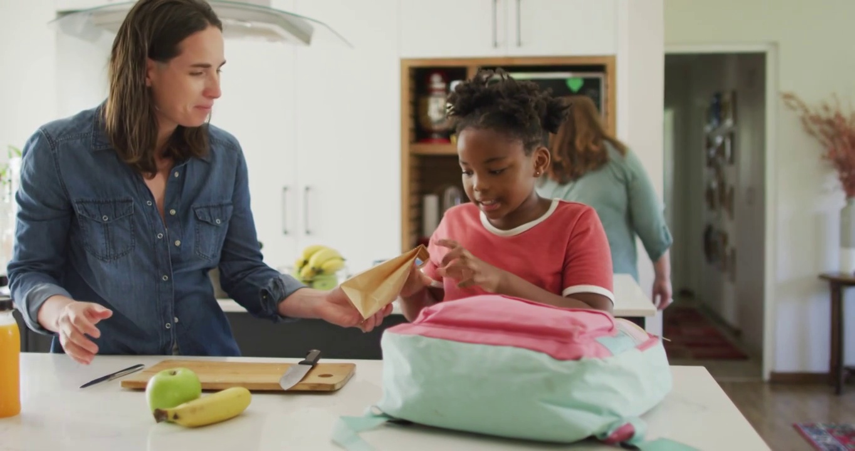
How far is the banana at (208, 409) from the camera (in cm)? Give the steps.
Opposite edges: (156, 421), (251, 394)
Real size across the view ≈ 13.6 cm
Apparent size = √((251 - 156)² + (421 - 394)²) = 99 px
Focal length ≈ 810 px
Depth = focal length × real size / apparent size = 810 × 13.6 / 99 = 111.3 cm
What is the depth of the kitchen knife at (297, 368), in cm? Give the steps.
Opposite edges: (319, 350), (281, 387)
Real size across the view ≈ 8.9 cm
Apparent size = √((319 - 281)² + (387 - 350)²) = 53 px
Depth = focal length × real size / apparent size = 810 × 8.9 / 53 = 136.0 cm
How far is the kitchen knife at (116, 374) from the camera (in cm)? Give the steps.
Opposite edges: (80, 387), (144, 365)
Real size across the view ≈ 11.8 cm
Apparent size = √((144 - 80)² + (387 - 365)²) = 68 px
Depth = focal length × real size / apparent size = 810 × 11.8 / 68 = 140.6 cm
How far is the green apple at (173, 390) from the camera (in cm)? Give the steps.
Opposite edges: (145, 395), (199, 379)
Real size across the view ≈ 8.0 cm
Apparent size = √((199 - 145)² + (395 - 379)²) = 56 px
Depth = focal length × real size / apparent size = 810 × 8.0 / 56 = 115.7 cm
